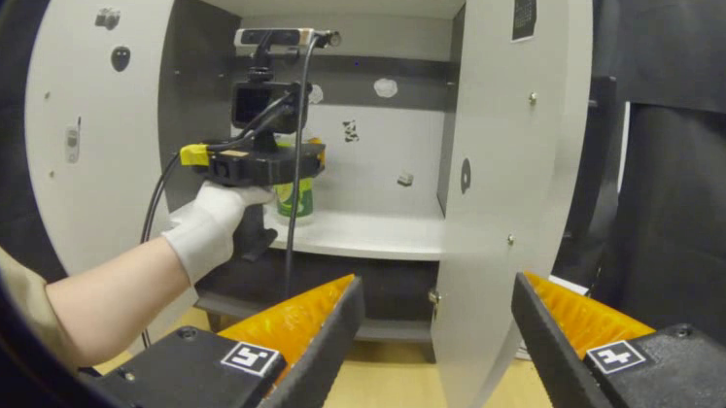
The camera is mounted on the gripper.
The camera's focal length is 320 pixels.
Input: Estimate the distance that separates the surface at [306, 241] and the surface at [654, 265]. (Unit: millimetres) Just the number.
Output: 918
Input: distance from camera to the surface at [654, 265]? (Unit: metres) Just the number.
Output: 0.588
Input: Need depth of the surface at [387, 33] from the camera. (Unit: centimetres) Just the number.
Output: 55.1
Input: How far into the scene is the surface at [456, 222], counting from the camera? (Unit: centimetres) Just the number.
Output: 35.9
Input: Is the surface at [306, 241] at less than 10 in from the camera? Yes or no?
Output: no
